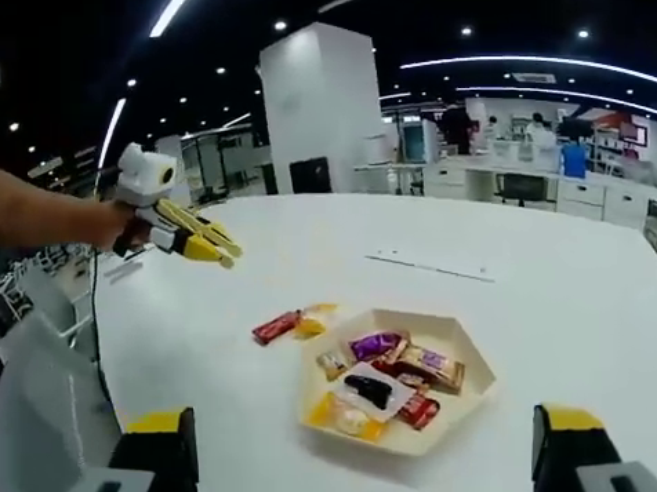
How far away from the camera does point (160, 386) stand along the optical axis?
33.6 centimetres

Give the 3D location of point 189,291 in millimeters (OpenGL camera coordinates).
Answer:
(-333, -98, -633)

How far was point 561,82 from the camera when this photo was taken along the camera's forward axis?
395.1 cm

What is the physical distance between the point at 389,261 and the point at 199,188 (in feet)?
19.478

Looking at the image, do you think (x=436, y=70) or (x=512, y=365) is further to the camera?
(x=436, y=70)

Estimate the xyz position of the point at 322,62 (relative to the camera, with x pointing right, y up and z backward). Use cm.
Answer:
(-13.1, 202.2, -273.8)

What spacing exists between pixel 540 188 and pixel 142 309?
344.7 cm

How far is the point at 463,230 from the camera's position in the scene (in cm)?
72.2

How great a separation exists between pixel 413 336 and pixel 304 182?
2882 millimetres

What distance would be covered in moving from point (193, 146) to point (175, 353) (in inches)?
241.01

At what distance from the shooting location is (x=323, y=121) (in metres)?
2.951

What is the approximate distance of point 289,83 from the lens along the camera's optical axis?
3.073 m

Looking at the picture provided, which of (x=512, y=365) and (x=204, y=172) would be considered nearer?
(x=512, y=365)

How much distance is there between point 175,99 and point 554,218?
5.715 metres

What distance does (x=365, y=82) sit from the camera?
323.0 centimetres

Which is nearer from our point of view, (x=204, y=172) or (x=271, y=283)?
(x=271, y=283)

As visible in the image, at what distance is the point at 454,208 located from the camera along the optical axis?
3.094 feet

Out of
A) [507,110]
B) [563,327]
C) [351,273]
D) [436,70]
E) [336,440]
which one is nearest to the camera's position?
[336,440]

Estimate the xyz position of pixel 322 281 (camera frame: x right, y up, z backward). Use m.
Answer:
(-0.012, -0.070, -0.564)

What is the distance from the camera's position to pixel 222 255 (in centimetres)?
35.4

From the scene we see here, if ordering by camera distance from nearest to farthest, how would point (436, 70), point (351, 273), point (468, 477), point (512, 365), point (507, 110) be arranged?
point (468, 477)
point (512, 365)
point (351, 273)
point (436, 70)
point (507, 110)

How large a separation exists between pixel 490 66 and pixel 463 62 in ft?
1.969

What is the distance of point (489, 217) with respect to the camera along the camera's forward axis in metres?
0.808
